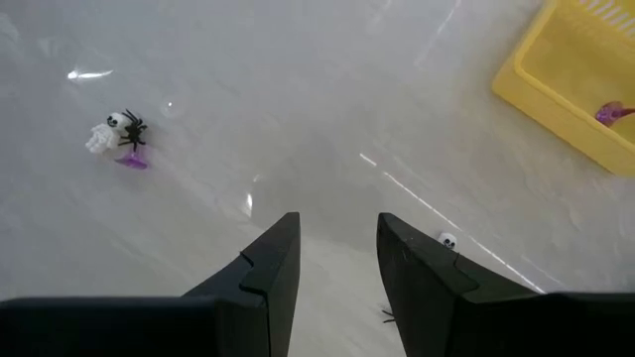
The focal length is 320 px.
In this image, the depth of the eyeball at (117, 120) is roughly 23.9cm.
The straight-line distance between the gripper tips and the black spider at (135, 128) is 20.6cm.
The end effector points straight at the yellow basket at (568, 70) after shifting 18.5cm to the right and 4.7cm up.
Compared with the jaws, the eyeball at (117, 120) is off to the left.
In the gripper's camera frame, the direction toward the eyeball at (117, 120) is up.
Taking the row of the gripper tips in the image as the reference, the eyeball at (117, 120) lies above it.
